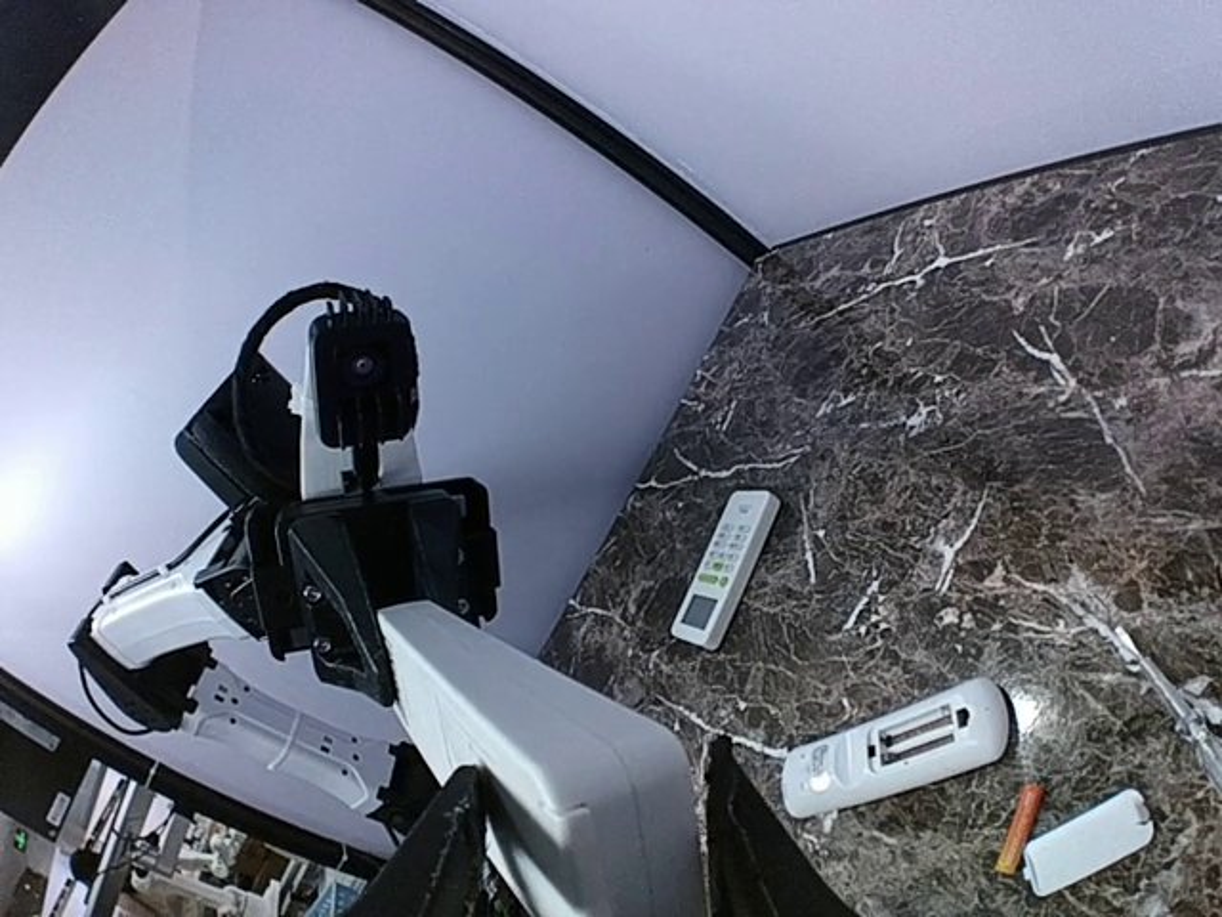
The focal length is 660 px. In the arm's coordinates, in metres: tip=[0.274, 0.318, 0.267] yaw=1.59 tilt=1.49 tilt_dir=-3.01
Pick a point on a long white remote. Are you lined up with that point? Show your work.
Long white remote: pixel (711, 602)
Going straight down, the gripper lands at: (595, 791)
Offset right in the image ≈ -0.165 m (measured in the arm's xy plane; from this camera angle, the point appears right of the landing spot)
Offset up in the image ≈ 0.315 m
Image right, in the arm's axes = (cos(yaw), sin(yaw)) = (cos(1.59), sin(1.59)) = (-0.019, 1.000)
Image up, in the arm's axes = (-sin(yaw), cos(yaw)) = (-1.000, -0.019)
Move = offset right × image right + offset up × image up = -0.165 × (-0.019, 1.000) + 0.315 × (-1.000, -0.019) = (-0.312, -0.171) m
Goal = tip + move = (0.274, 0.318) + (-0.312, -0.171) = (-0.038, 0.147) m
Length of the move = √((-0.312)² + (-0.171)²) = 0.356 m
Lined up (within 0.02 m)? 0.356 ≥ 0.02, so no
